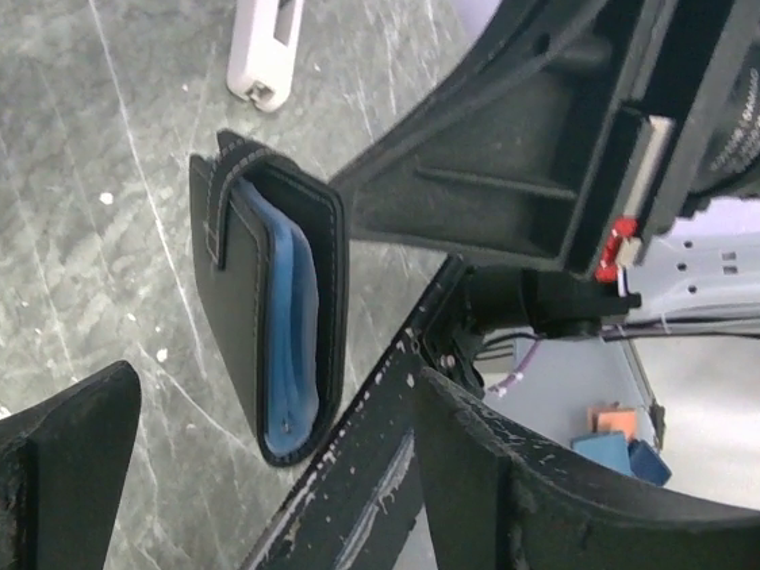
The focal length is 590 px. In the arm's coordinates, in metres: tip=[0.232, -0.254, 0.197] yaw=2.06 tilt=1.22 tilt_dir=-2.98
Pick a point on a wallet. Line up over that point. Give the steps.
Wallet: at (273, 318)
Spot straight below the gripper: (273, 374)
Gap right in the image ≈ -0.007 m
Gap up in the image ≈ 0.013 m
Image right, in the arm's axes = (cos(yaw), sin(yaw)) = (cos(2.06), sin(2.06)) = (-0.470, 0.883)
Image up, in the arm's axes = (-sin(yaw), cos(yaw)) = (-0.883, -0.470)
Move = gap right × image right + gap up × image up = -0.007 × (-0.470, 0.883) + 0.013 × (-0.883, -0.470) = (-0.008, -0.012) m
Goal = tip + move = (0.232, -0.254) + (-0.008, -0.012) = (0.224, -0.266) m
Length of the move = √((-0.008)² + (-0.012)²) = 0.014 m
Lined up already (within 0.02 m)? 0.014 < 0.02, so yes
